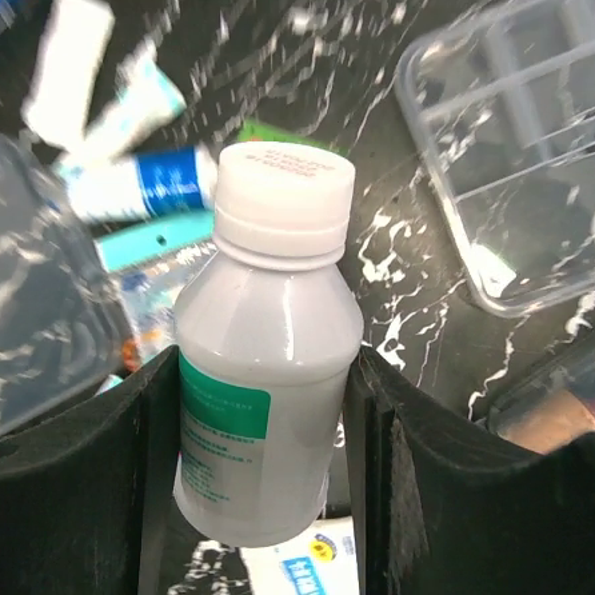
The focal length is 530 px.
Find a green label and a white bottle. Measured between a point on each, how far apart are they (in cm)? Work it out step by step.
Green label: pixel (231, 410), depth: about 11.5 cm
White bottle: pixel (270, 320), depth: about 10.9 cm
Gap in the image plane: about 2.2 cm
Depth gap = 11.5 - 10.9 = 0.6 cm
Total distance = sqrt(gap in the image plane^2 + depth gap^2) = sqrt(2.2^2 + 0.6^2) = 2.3 cm
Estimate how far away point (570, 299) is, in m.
0.30
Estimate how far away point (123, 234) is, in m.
0.32
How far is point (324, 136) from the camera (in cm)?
30.8
